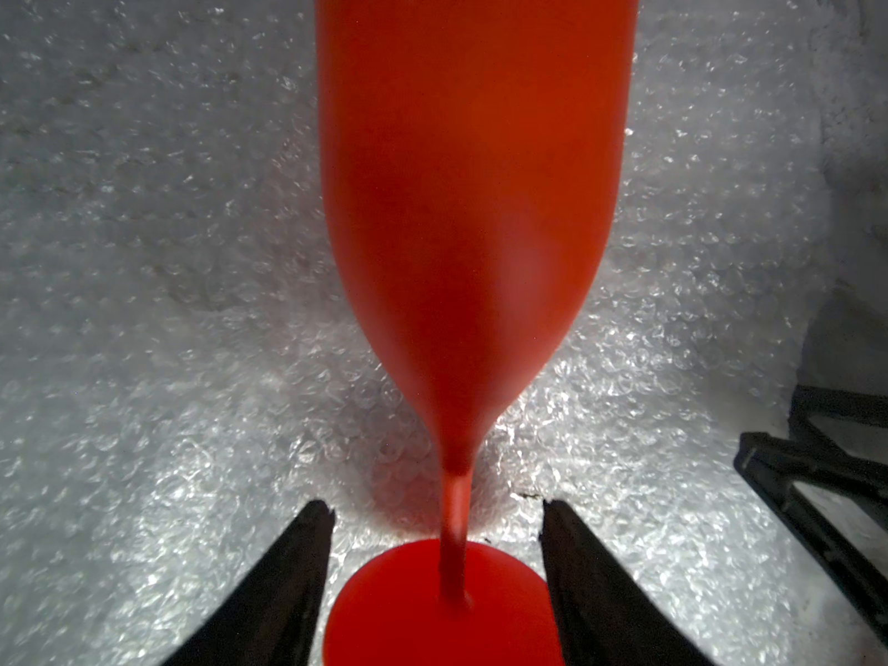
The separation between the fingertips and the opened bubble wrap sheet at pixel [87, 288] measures 15 centimetres.
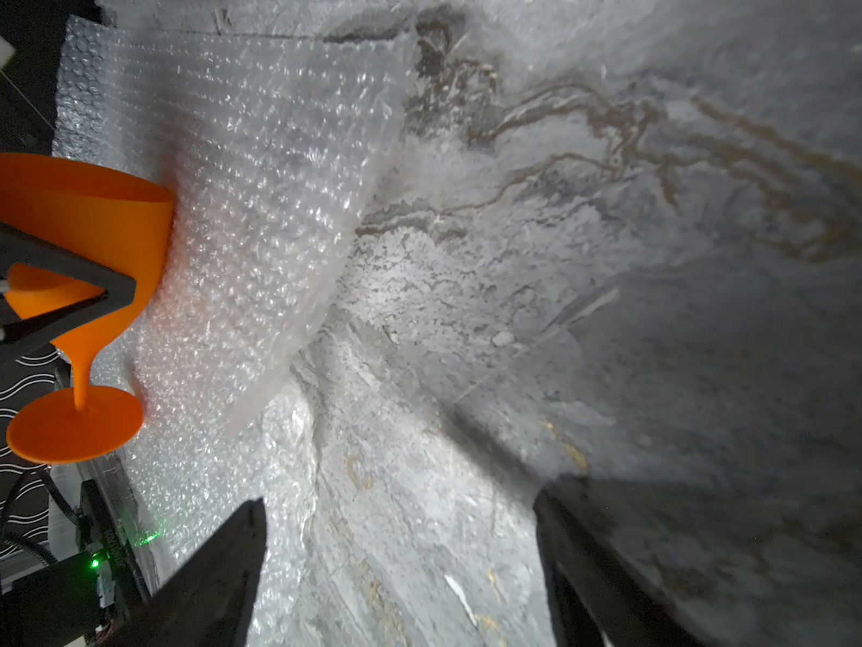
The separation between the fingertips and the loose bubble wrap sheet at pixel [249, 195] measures 15 centimetres.
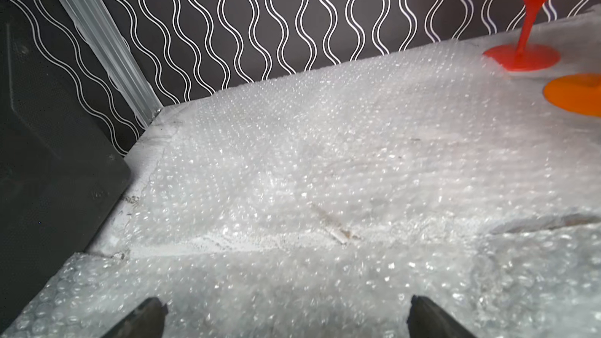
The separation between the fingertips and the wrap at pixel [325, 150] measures 19 centimetres.
